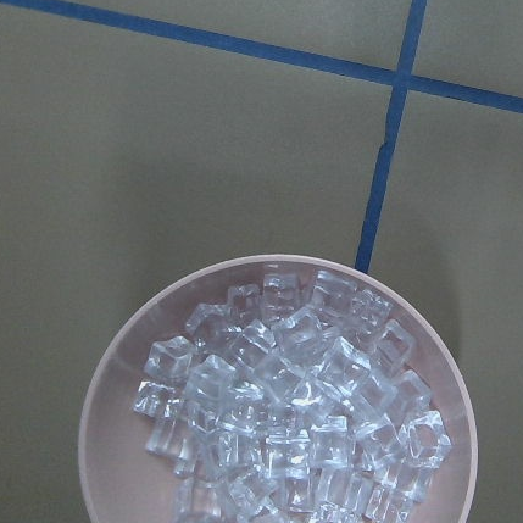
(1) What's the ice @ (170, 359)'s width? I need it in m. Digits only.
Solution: 0.025
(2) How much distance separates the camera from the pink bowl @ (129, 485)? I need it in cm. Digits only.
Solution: 31.7
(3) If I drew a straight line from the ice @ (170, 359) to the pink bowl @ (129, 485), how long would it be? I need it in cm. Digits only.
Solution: 7.3
